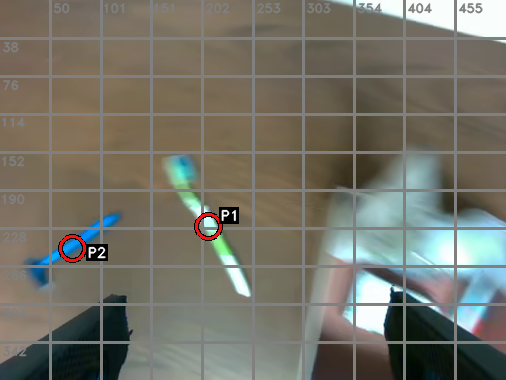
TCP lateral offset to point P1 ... left: 5.1 centimetres
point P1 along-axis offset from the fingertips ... 28.4 centimetres
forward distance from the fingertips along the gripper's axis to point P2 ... 26.7 centimetres
